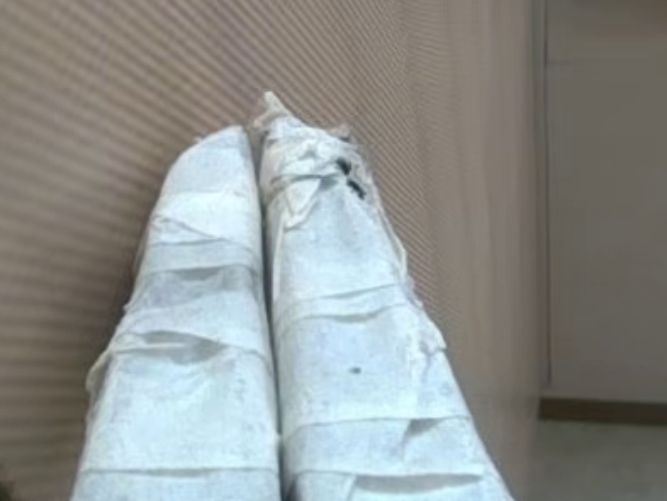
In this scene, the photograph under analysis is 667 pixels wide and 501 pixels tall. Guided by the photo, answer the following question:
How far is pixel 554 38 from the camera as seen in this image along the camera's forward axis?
23.92 inches

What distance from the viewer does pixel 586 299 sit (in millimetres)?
789

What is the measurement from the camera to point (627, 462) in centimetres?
90.6

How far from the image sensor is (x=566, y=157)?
0.672m
